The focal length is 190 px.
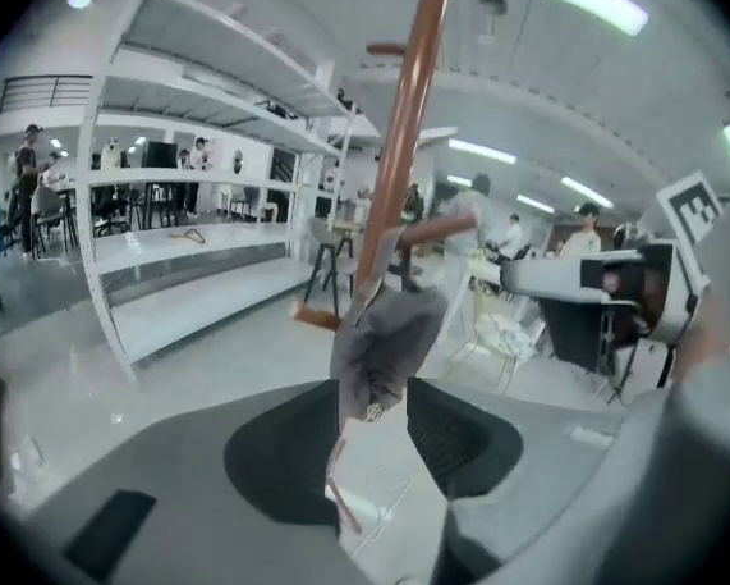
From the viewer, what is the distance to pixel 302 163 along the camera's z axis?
193.3cm

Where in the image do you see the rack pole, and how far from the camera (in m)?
[402,146], 0.152 m

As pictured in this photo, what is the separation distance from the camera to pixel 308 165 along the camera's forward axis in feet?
6.379

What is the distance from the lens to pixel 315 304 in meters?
1.859

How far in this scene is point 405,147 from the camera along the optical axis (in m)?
0.152

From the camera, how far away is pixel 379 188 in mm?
177

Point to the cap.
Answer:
[381, 350]
